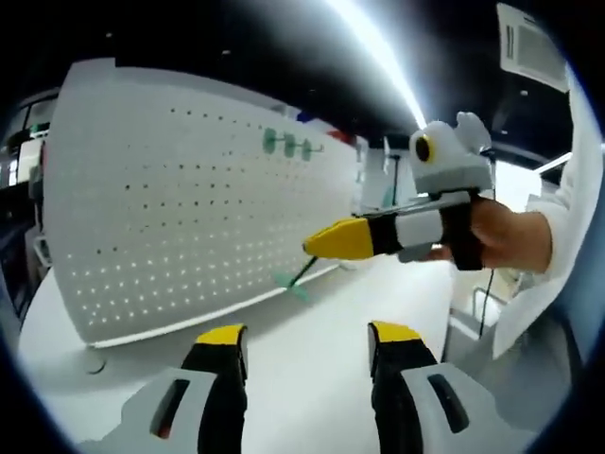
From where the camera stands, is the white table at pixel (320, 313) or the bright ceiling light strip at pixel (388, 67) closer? the white table
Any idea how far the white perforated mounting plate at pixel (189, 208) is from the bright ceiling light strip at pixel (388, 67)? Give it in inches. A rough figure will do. around 111 in
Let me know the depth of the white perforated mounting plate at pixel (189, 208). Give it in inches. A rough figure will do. around 10 in
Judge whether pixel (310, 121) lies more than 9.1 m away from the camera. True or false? false
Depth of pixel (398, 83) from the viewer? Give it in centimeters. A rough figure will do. around 204 cm
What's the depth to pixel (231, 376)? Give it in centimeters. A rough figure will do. around 6 cm
